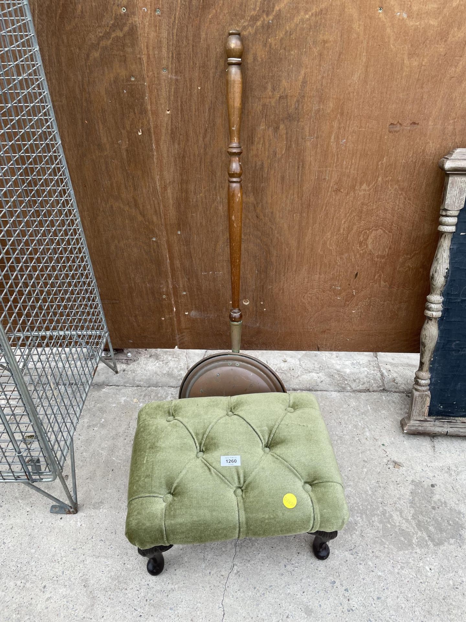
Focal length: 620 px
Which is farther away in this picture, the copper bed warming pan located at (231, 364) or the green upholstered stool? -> The copper bed warming pan, I'd say.
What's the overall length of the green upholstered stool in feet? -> 1.3 feet.
